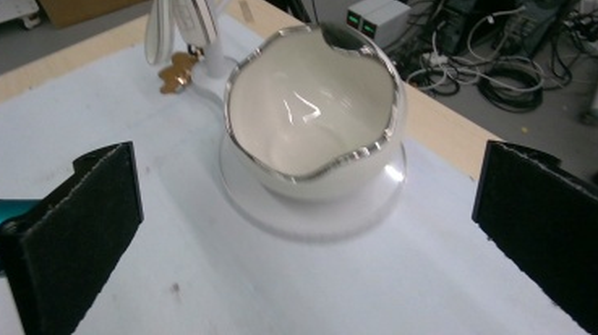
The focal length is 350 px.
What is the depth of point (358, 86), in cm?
27.3
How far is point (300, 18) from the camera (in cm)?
133.5
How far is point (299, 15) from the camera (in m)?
1.335
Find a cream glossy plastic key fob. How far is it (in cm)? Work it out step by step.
Position in the image: (193, 18)
Edge pixels: (173, 16), (207, 4)
Size in the image = sqrt((207 - 173)**2 + (16 - 4)**2) = 36 px
Physical size ~ 3.3 cm
Depth = focal length * physical size / size in the image = 350 * 3.3 / 36 = 32.1 cm
